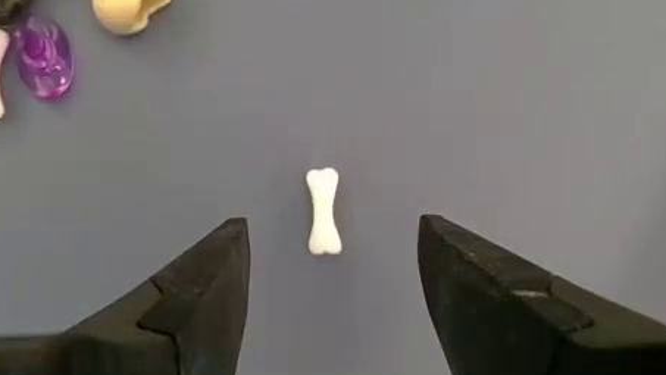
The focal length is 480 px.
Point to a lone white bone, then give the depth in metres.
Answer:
(324, 209), 0.140 metres

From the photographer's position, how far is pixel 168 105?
0.132 metres

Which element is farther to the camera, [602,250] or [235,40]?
[602,250]

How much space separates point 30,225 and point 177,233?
0.038m

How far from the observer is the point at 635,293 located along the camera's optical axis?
0.173m

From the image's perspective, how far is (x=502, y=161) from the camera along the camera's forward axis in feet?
0.530

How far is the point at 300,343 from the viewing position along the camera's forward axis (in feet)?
0.454

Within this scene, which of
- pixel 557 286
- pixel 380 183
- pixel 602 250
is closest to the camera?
pixel 557 286

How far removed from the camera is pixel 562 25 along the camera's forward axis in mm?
172

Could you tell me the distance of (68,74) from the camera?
12.4cm

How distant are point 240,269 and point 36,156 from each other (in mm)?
73

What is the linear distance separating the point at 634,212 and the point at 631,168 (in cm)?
1.5

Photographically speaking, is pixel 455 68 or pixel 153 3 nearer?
pixel 153 3

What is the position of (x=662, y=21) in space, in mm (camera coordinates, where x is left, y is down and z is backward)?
(-121, -62, -185)

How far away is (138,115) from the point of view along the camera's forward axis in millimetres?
129

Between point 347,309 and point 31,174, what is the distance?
0.096 metres

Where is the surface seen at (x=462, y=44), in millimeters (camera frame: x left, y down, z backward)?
(-42, -47, -160)

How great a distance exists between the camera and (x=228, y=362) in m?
0.085
